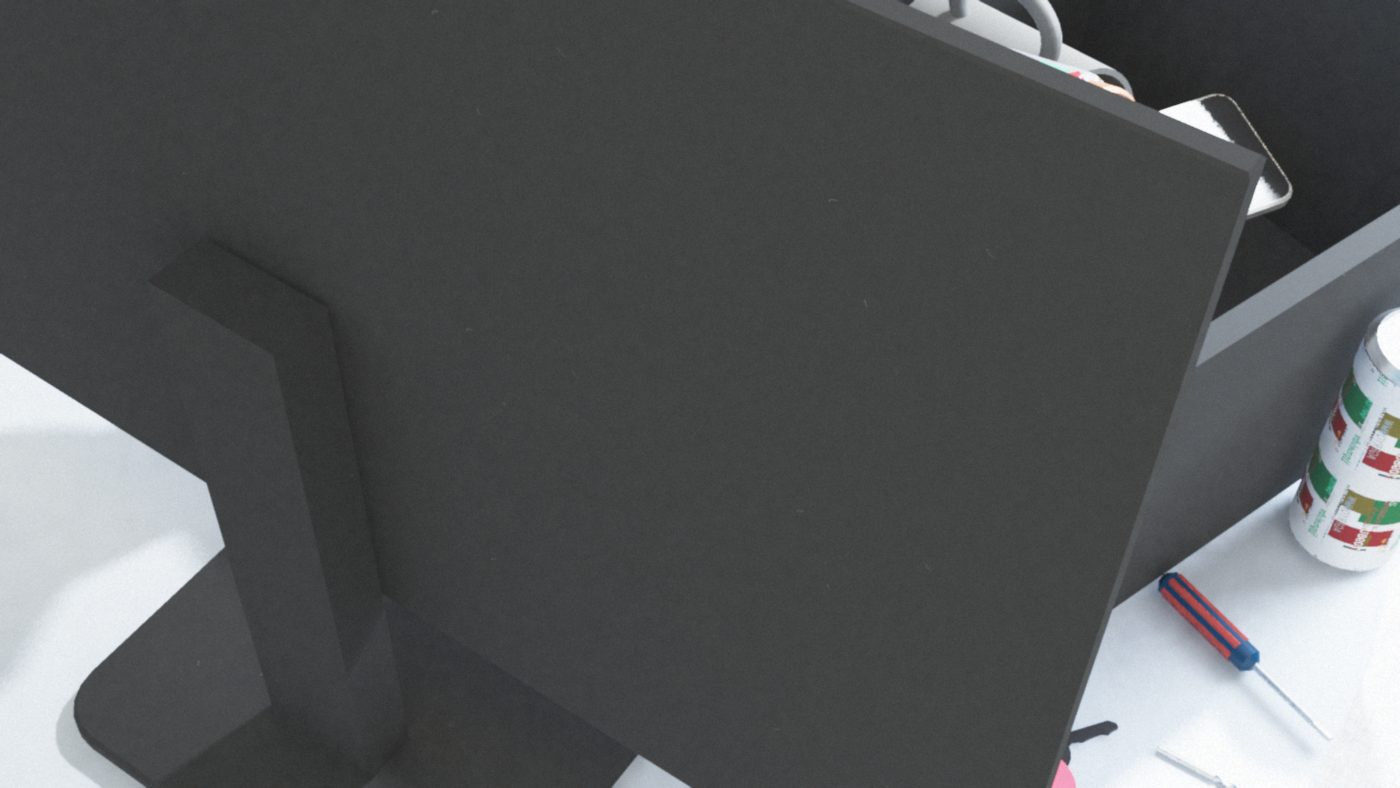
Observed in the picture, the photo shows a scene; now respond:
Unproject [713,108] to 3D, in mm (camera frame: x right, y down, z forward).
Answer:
(3, -65, 421)

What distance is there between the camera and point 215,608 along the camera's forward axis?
833 mm

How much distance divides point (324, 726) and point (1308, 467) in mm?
465

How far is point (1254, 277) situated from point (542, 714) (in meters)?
0.465

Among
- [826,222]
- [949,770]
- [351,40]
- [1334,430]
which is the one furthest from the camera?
[1334,430]

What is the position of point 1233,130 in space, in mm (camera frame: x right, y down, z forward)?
(276, -136, 951)

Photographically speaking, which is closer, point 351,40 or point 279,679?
point 351,40

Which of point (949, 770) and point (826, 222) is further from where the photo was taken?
point (949, 770)

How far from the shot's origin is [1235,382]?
0.766 m

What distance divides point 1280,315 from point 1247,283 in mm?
253

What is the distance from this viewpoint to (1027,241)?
39.0cm

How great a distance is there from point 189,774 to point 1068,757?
378 millimetres

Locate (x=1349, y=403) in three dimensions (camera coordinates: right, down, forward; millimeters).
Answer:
(287, 4, 810)

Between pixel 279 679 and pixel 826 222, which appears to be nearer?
pixel 826 222

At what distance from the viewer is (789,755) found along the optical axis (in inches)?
23.66

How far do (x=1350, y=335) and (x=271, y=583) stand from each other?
0.479 metres

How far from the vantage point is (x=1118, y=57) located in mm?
1066

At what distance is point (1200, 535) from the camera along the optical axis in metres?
0.867

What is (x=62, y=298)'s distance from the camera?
0.711 m

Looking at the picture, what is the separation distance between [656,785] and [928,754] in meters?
0.264

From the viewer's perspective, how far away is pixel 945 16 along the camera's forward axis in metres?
0.925

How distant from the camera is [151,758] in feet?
2.568

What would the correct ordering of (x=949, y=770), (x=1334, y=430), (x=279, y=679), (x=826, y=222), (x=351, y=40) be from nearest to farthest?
(x=826, y=222) → (x=351, y=40) → (x=949, y=770) → (x=279, y=679) → (x=1334, y=430)
